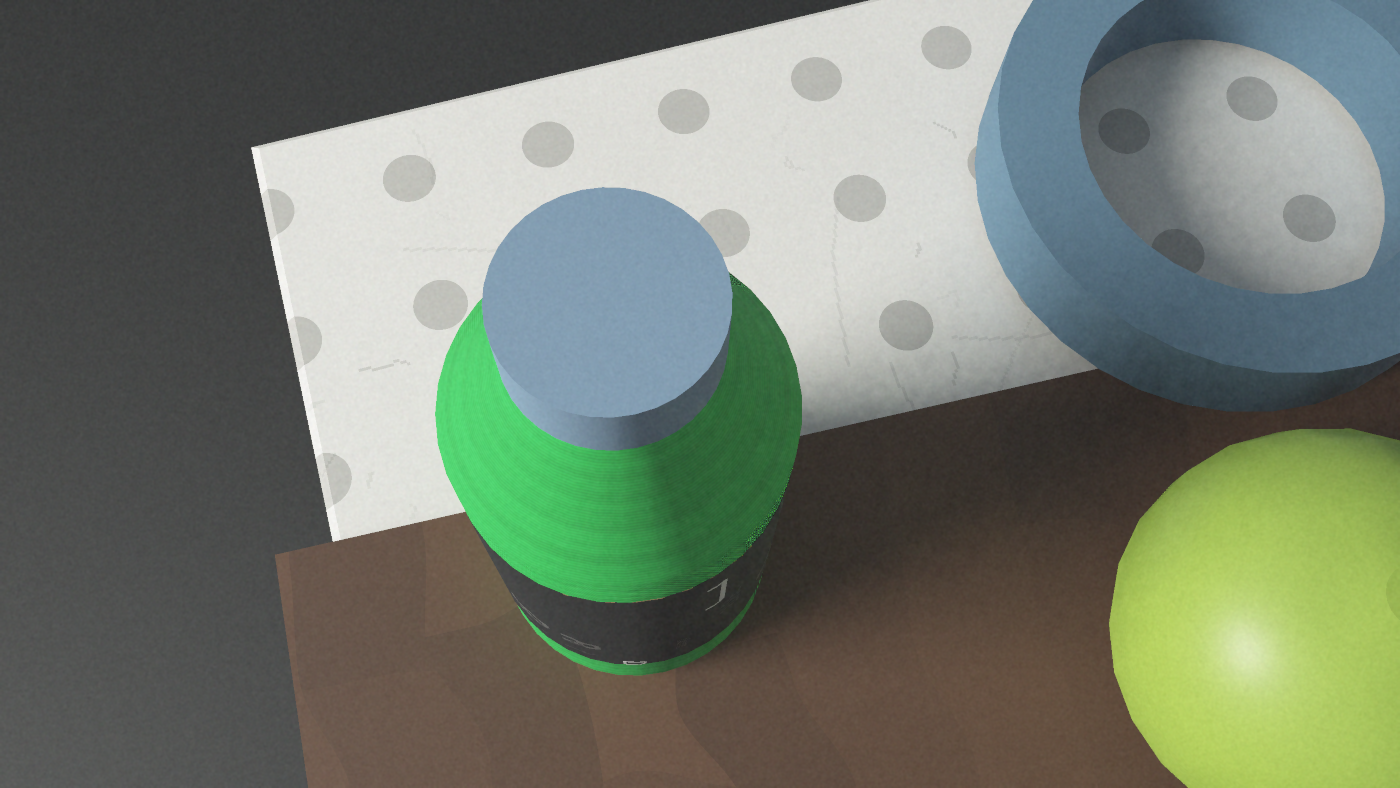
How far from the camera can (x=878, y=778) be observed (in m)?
0.27

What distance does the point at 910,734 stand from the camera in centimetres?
27.4

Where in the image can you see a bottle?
(620, 429)

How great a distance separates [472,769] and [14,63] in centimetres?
92.9

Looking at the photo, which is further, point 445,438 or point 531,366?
point 445,438

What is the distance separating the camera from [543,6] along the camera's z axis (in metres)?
1.04

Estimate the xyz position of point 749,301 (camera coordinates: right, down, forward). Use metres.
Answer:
(0.007, -0.013, 0.203)

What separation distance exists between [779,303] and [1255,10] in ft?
0.42

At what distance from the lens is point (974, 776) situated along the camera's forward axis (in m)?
0.27

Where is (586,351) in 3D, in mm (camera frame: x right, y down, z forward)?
(-13, -5, 165)

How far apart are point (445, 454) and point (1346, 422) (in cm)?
20.1

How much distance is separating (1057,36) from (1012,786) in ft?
0.52

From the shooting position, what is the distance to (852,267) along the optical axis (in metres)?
0.31

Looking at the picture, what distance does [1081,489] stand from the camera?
0.957 ft

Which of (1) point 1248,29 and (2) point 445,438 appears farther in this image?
(1) point 1248,29

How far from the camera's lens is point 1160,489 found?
0.29 meters

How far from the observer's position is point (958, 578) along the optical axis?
11.22 inches

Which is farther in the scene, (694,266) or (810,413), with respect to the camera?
(810,413)
